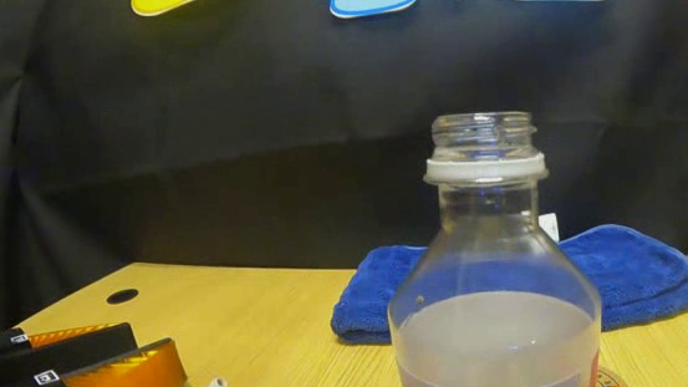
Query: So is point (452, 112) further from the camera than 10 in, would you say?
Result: Yep
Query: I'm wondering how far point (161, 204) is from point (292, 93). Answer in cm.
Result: Approximately 29.9 cm
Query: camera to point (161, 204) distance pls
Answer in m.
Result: Approximately 0.595 m
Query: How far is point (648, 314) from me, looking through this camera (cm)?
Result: Approximately 24.8 cm
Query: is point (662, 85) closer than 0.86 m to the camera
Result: Yep
